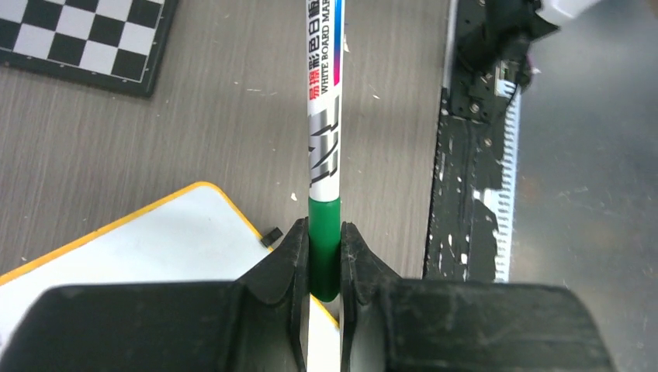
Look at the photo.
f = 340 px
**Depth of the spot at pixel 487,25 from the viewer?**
Looks like 0.412 m.

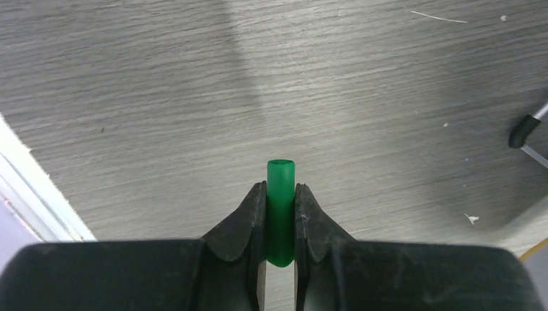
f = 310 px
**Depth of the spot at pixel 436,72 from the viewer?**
Looks like 0.191 m.

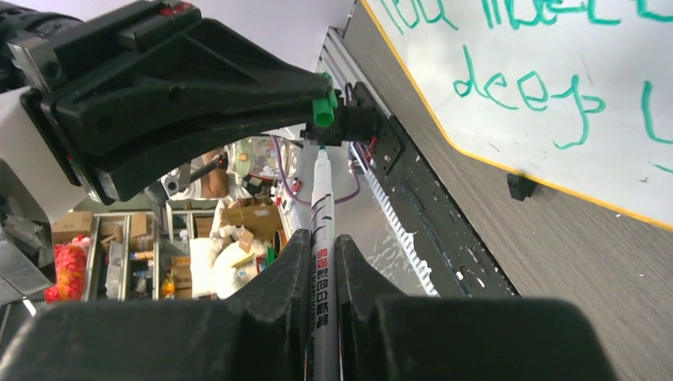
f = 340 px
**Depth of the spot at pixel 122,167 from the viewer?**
Looks like 0.154 m.

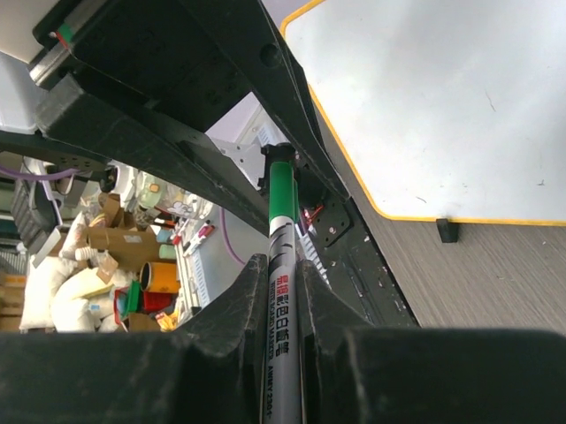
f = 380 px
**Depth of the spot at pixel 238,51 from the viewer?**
Looks like 0.137 m.

